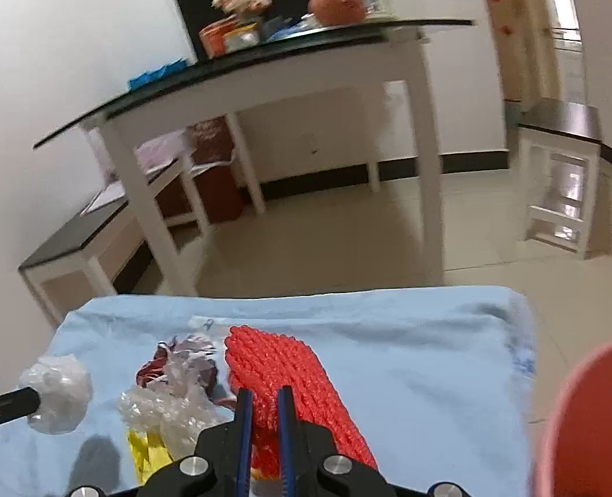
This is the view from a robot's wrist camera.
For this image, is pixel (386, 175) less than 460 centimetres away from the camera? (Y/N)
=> Y
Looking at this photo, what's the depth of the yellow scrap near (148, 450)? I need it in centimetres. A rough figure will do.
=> around 21 centimetres
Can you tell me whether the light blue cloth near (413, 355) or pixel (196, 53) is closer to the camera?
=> the light blue cloth near (413, 355)
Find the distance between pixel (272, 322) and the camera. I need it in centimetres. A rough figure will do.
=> around 32 centimetres
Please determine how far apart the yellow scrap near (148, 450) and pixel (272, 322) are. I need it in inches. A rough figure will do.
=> around 6 inches
